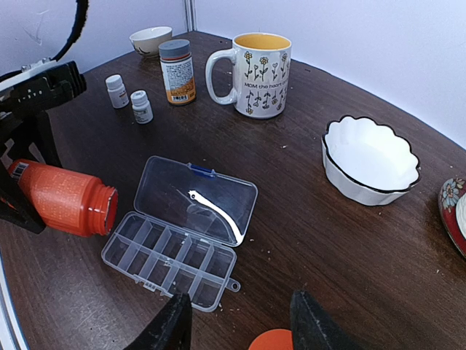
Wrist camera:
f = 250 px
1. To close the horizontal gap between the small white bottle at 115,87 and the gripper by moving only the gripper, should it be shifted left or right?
left
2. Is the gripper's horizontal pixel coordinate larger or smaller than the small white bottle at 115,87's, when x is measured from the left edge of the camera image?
larger
